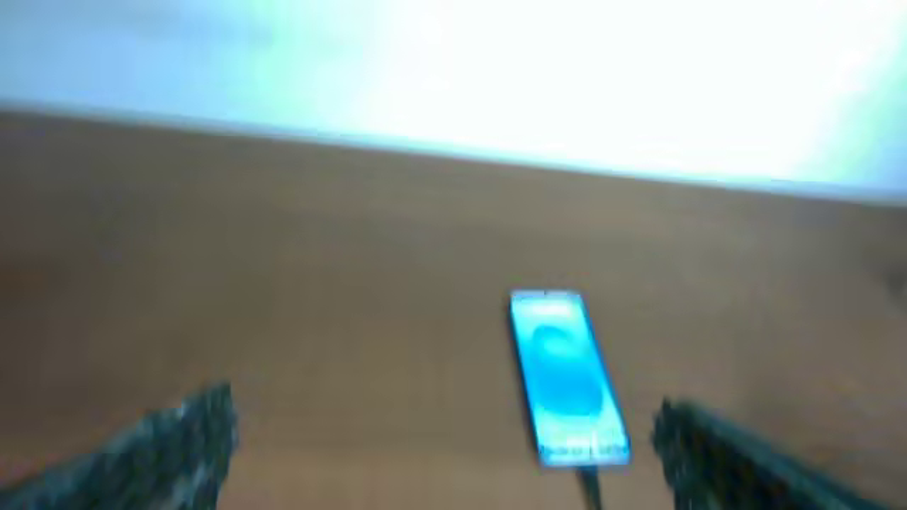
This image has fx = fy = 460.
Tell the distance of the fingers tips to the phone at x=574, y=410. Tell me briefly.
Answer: About 301 mm.
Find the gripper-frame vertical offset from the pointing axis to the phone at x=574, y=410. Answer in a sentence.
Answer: It's 199 mm down.
